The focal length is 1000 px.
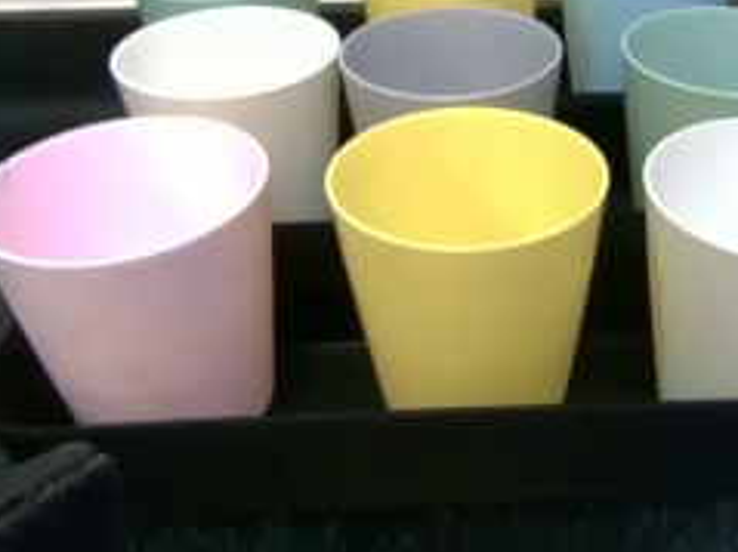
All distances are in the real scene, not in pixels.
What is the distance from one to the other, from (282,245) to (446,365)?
0.088 meters

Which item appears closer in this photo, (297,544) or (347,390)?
(297,544)

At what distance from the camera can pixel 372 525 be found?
28.5cm

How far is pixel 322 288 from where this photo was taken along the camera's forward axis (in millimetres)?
342

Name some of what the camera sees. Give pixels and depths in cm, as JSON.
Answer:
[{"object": "black tray", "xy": [461, 448], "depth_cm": 26.8}]

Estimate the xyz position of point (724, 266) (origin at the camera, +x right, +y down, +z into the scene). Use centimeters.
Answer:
(8.6, -0.2, 23.4)

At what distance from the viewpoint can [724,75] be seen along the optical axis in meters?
0.342

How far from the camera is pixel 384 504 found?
0.934 ft

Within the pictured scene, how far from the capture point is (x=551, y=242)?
0.793ft

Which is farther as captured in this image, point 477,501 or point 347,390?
point 347,390

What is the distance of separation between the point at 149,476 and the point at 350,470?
5.2 cm

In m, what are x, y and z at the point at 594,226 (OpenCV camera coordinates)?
(0.059, -0.013, 0.254)

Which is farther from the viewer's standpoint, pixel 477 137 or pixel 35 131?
pixel 35 131

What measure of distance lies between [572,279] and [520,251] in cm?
2.5

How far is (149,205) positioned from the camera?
0.314 m

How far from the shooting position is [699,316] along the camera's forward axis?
0.248m

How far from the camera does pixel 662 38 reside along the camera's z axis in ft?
1.115
